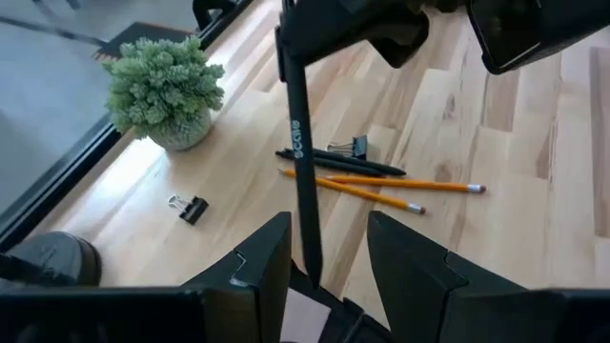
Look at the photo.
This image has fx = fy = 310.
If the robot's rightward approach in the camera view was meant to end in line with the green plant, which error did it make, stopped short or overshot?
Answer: overshot
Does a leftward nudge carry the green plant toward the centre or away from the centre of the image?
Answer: away from the centre
